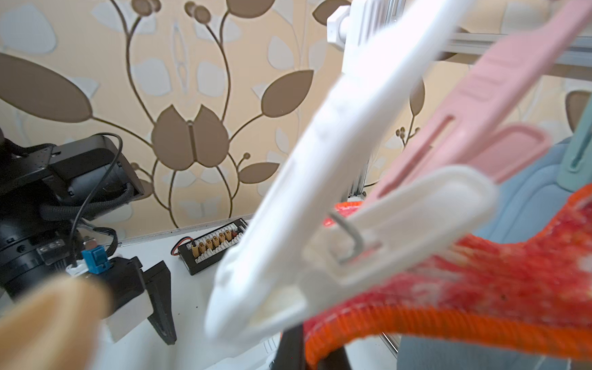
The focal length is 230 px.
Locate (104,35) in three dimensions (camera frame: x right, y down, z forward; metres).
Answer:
(-0.322, -0.235, 0.398)

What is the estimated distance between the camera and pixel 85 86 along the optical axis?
0.42m

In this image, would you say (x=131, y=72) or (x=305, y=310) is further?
(x=131, y=72)

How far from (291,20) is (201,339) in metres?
0.57

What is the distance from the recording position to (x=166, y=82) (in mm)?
457

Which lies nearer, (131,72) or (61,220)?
(61,220)

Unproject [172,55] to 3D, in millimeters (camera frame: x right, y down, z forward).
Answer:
(-233, -228, 441)

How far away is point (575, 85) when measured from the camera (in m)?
0.28

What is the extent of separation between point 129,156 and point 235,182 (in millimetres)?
226

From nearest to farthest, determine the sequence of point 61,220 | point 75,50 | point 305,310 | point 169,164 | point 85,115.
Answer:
1. point 305,310
2. point 61,220
3. point 75,50
4. point 85,115
5. point 169,164

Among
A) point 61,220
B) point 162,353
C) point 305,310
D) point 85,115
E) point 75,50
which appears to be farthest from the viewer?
point 85,115

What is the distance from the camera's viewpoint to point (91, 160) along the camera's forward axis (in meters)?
0.24

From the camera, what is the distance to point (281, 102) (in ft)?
1.80

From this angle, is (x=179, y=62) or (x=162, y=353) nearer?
(x=162, y=353)

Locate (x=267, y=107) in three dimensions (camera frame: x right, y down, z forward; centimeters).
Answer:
(-6.6, -17.3, 54.5)

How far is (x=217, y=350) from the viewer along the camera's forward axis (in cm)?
34.9

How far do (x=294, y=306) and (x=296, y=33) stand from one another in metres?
0.55

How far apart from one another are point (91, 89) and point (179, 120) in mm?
142

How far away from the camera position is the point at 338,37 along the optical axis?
19.4 centimetres

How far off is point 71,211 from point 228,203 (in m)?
0.40

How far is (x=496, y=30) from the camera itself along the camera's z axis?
358mm

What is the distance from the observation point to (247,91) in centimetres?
51.3

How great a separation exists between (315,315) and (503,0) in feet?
1.76
